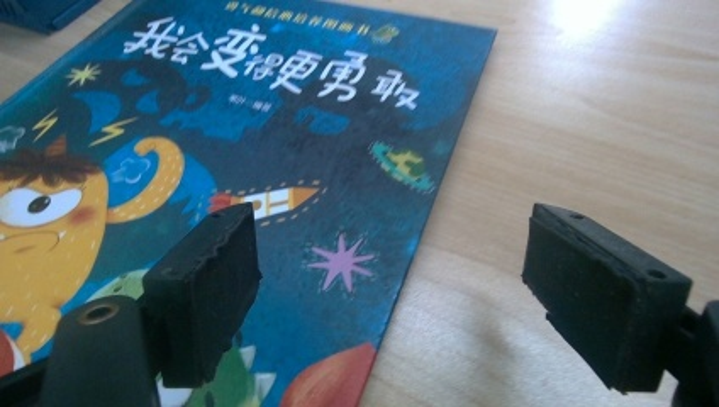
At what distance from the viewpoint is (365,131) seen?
0.16 meters

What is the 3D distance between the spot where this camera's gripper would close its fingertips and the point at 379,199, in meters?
0.03

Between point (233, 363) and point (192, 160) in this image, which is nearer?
point (233, 363)

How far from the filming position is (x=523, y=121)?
0.16 m

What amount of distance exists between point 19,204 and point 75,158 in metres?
0.03

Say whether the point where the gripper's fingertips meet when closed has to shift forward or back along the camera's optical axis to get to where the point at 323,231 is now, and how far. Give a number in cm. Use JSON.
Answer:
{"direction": "forward", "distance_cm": 2.6}

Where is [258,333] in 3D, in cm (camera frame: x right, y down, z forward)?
(-3.3, 4.3, 12.1)

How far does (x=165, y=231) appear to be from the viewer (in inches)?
5.45

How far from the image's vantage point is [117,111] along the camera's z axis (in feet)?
0.59

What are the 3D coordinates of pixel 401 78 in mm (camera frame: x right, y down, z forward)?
(21, -61, 180)

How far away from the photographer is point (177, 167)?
0.16 metres

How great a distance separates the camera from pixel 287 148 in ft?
0.53

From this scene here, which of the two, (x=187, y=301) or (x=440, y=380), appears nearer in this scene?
(x=187, y=301)

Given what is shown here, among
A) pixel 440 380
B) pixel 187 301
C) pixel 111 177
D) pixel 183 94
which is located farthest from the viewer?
pixel 183 94

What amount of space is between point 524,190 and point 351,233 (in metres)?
0.07

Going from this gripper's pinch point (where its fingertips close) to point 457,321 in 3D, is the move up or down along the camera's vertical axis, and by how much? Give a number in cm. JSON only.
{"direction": "down", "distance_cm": 3.2}

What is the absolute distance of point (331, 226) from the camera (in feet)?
0.46

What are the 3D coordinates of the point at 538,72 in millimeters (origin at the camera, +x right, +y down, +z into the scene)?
(87, -63, 177)

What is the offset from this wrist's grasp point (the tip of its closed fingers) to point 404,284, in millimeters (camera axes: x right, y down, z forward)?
(7, 21, 15)

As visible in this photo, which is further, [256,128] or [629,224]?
[256,128]

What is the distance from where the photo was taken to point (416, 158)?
0.15 m

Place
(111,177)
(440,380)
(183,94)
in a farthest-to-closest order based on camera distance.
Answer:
1. (183,94)
2. (111,177)
3. (440,380)

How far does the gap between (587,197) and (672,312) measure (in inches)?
3.49

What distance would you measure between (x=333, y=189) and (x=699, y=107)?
0.16 m

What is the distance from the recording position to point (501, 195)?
142 mm

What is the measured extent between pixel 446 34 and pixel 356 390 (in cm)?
17.5
